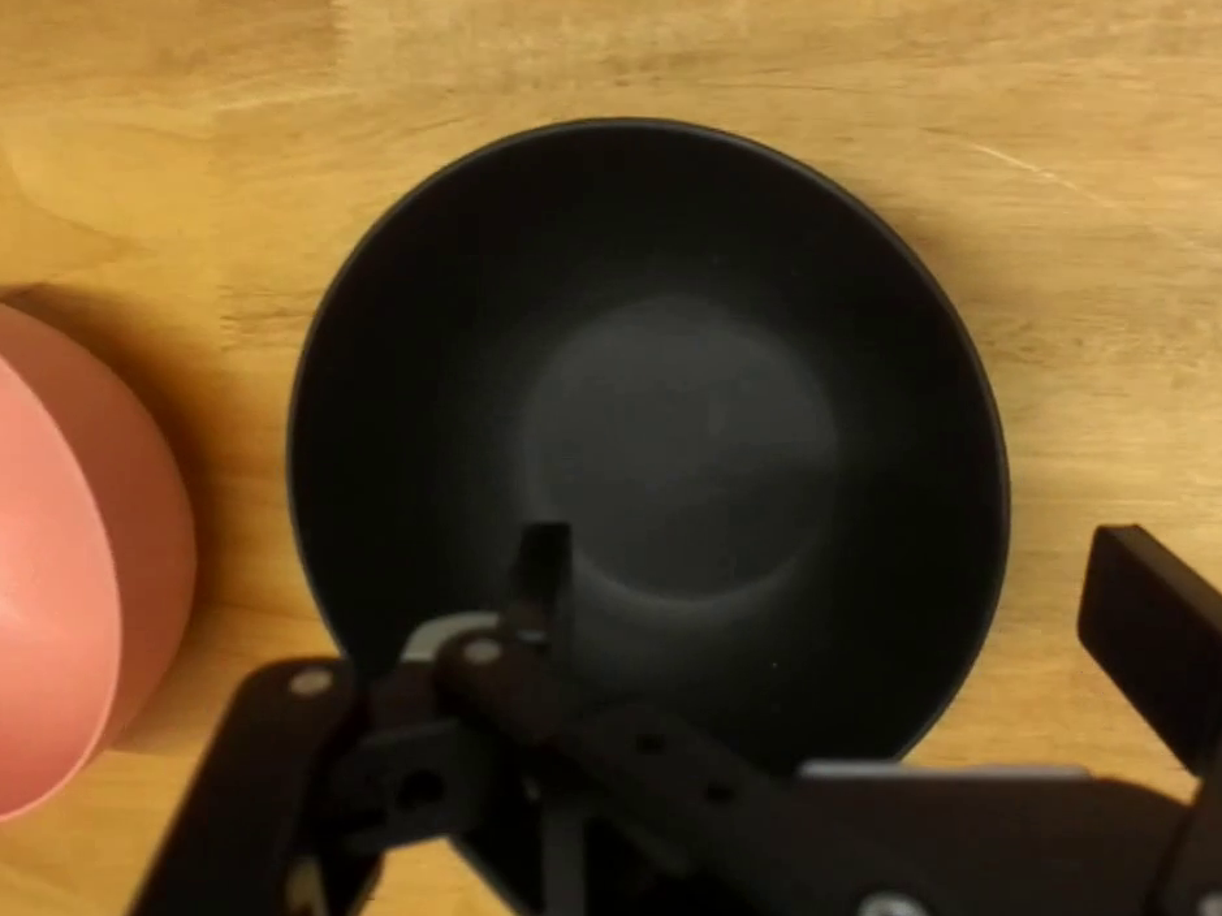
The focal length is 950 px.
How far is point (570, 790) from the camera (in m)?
0.09
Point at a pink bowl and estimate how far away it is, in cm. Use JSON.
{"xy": [0, 502], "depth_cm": 35.1}
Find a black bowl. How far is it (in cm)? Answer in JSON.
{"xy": [642, 350], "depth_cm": 27.7}
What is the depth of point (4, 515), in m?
0.35
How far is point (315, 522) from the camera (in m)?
0.25
